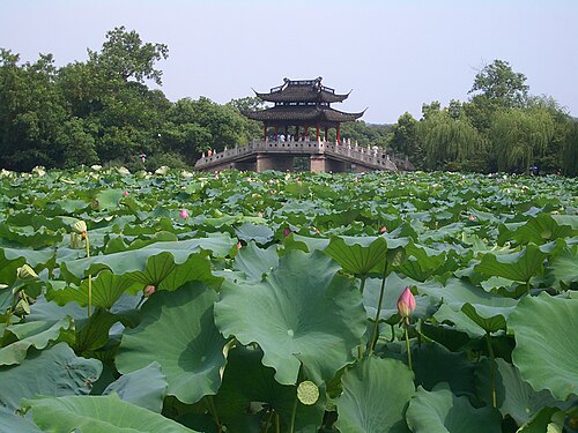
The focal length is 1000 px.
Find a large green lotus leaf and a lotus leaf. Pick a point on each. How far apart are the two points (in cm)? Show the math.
Large green lotus leaf: at (145, 255), depth ≈ 319.3 cm
Lotus leaf: at (296, 316), depth ≈ 314.8 cm
Difference in the image plane ≈ 52.0 cm
Depth difference = 319.3 - 314.8 = 4.5 cm
Total distance = √(difference in the image plane² + depth difference²) = √(52.0² + 4.5²) = 52.2 cm
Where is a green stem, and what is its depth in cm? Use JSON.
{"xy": [377, 313], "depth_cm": 317.0}
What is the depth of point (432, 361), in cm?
316.6
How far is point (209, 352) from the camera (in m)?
3.138
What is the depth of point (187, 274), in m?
3.177
